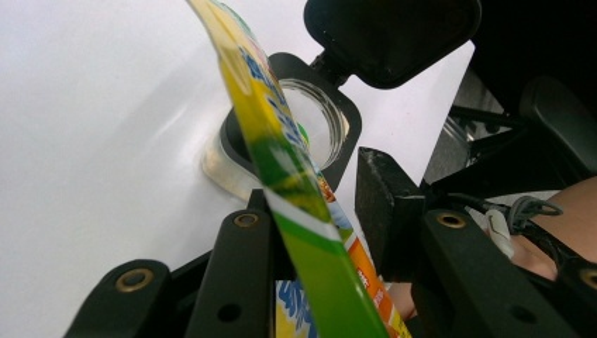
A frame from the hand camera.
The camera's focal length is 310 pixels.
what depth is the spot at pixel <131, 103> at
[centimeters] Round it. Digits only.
21
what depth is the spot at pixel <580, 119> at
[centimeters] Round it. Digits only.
36
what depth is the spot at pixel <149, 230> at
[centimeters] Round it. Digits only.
20
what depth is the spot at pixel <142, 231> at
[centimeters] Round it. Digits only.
20
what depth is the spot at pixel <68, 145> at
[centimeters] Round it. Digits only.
19
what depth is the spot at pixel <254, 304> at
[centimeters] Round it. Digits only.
5
